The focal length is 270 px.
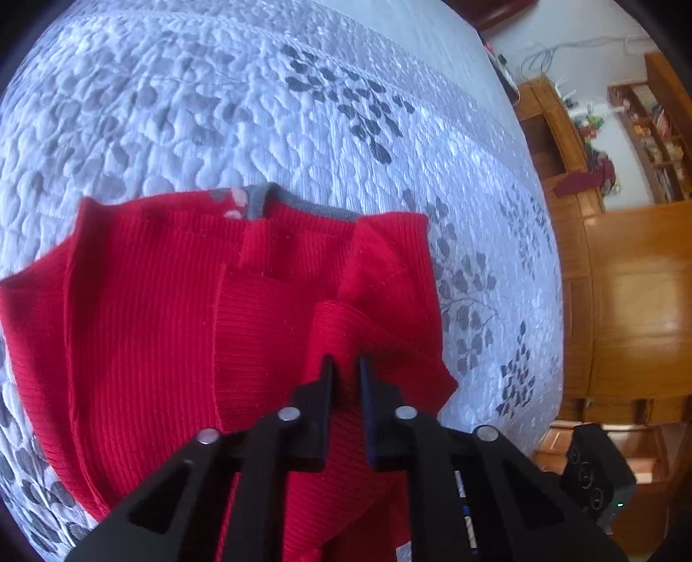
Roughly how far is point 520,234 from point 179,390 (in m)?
0.53

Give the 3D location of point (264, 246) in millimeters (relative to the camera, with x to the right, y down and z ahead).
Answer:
(-47, -28, 148)

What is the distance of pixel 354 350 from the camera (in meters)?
0.13

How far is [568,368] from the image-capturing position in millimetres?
1163

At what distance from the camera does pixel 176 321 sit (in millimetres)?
116

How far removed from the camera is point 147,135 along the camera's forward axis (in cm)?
11.8

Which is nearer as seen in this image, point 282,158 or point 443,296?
point 282,158

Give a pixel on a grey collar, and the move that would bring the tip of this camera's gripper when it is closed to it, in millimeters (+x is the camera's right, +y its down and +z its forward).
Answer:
[280,195], offset (-44, -102, 39)

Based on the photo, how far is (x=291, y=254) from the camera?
16.3 cm

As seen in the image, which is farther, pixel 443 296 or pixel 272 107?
pixel 443 296

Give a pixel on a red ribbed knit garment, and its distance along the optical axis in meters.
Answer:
[152, 324], 0.108 meters

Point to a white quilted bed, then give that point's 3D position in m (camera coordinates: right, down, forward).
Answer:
[216, 87], at (-0.104, -0.168, 0.148)

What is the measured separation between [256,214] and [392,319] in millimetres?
105

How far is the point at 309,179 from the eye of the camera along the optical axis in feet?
0.63

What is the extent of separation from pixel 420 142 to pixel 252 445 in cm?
34.1

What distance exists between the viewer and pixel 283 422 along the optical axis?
0.238 ft

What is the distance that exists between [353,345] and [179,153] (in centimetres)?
16.5

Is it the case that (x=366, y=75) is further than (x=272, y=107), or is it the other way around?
(x=366, y=75)

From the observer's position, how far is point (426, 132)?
29.4 centimetres

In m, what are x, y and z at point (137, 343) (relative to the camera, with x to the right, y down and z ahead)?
(-0.104, 0.025, 0.101)
